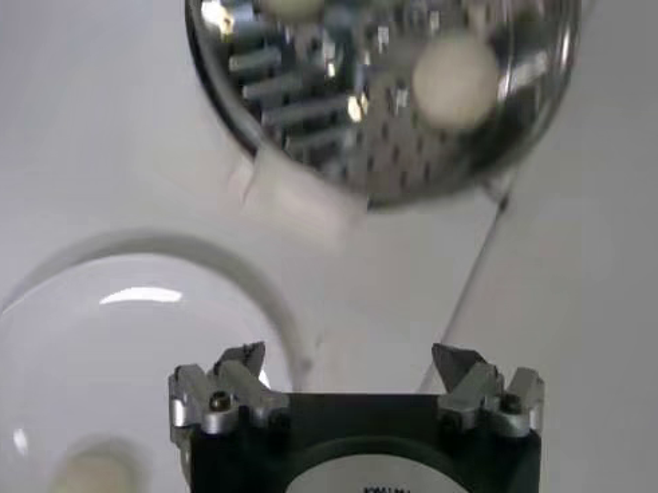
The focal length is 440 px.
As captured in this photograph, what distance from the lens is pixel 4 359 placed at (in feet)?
1.373

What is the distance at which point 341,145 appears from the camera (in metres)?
0.367

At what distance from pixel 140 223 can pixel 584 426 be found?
0.650 m

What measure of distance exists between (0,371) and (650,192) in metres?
0.839

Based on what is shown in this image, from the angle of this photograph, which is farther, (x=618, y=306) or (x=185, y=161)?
(x=618, y=306)

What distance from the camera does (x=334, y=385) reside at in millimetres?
523

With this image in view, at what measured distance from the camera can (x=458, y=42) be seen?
359 millimetres

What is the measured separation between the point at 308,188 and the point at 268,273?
21.7cm

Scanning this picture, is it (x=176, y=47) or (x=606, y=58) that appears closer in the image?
(x=176, y=47)

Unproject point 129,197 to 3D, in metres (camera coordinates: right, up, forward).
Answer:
(-0.208, 0.051, 0.454)

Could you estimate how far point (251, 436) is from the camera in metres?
0.143

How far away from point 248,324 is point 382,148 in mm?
239

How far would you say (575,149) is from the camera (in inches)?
23.50

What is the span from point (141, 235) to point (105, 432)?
209mm

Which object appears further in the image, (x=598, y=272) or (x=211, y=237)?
(x=598, y=272)

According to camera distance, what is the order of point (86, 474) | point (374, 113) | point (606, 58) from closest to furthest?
point (374, 113), point (86, 474), point (606, 58)

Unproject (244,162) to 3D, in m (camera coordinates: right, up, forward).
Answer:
(-0.093, 0.092, 0.484)

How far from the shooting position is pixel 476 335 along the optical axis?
22.42 inches

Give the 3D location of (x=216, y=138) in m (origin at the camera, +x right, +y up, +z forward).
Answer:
(-0.122, 0.117, 0.475)

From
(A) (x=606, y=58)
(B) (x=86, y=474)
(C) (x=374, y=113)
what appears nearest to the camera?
(C) (x=374, y=113)

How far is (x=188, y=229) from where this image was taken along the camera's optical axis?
47.1cm

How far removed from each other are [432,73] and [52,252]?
398mm

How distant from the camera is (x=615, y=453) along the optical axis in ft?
2.094
